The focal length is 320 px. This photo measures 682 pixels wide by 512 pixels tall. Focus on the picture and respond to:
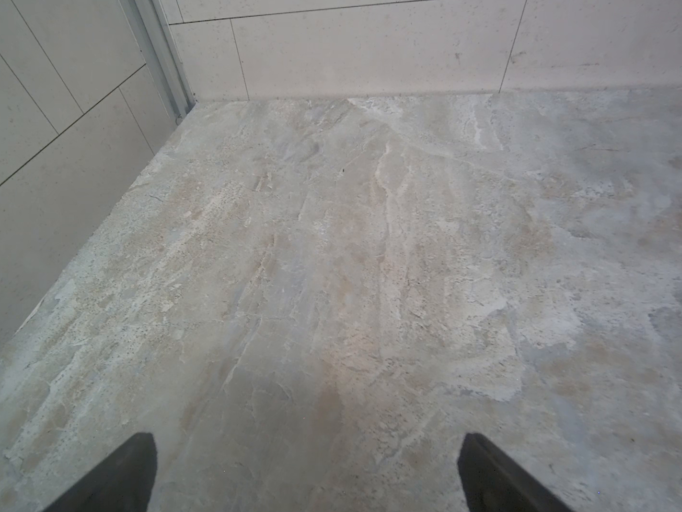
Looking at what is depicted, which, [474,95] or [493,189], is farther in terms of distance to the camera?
[474,95]

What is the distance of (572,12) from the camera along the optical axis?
0.370 meters

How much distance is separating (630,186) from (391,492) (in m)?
0.284

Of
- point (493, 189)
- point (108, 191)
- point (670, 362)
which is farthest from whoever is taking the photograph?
point (108, 191)

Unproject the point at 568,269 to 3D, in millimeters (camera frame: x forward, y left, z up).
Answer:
(230, -149, -9)

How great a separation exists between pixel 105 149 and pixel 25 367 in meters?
0.226

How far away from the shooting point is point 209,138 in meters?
0.387

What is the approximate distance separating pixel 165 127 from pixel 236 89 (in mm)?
114

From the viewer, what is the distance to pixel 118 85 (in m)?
0.351

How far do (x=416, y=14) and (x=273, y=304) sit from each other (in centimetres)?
35.5

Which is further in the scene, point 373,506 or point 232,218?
point 232,218

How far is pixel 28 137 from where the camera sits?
26.0 cm

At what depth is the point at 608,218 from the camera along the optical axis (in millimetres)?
257

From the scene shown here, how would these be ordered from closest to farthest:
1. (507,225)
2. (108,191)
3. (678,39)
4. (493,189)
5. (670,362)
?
1. (670,362)
2. (507,225)
3. (493,189)
4. (108,191)
5. (678,39)

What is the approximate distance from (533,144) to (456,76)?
0.146 m

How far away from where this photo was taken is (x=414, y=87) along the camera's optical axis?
0.426m

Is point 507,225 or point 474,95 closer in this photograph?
point 507,225

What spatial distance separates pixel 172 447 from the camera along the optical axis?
0.165m

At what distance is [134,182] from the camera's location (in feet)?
1.149

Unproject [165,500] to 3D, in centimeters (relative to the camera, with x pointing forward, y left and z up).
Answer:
(15.1, 8.9, -11.5)

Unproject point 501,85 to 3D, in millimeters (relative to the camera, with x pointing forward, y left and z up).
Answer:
(416, -192, 193)

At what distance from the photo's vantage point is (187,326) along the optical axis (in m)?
0.213

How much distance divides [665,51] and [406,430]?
471mm
